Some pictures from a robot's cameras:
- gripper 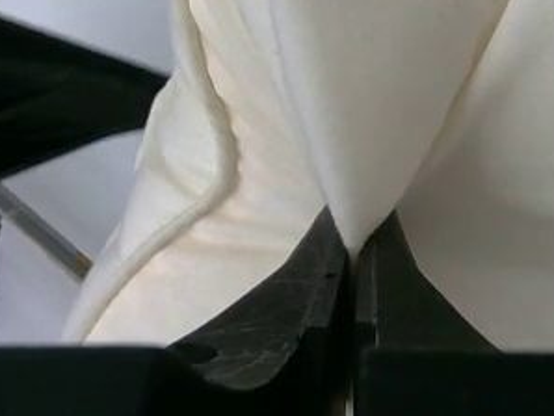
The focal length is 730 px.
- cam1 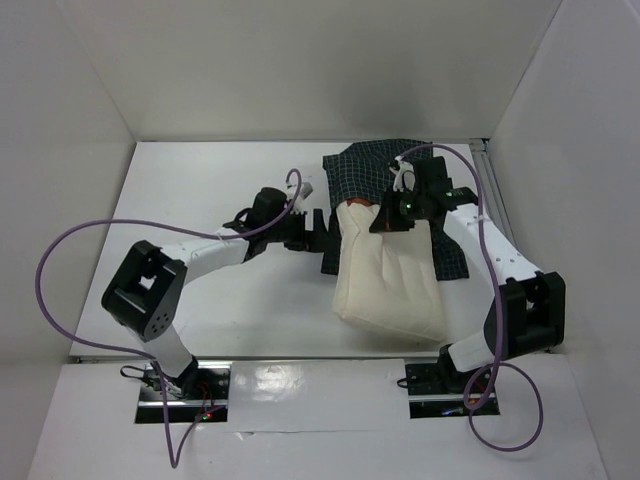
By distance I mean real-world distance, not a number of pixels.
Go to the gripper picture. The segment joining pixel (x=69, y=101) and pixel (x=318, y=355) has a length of 160mm.
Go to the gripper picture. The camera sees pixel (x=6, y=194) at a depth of 536mm.
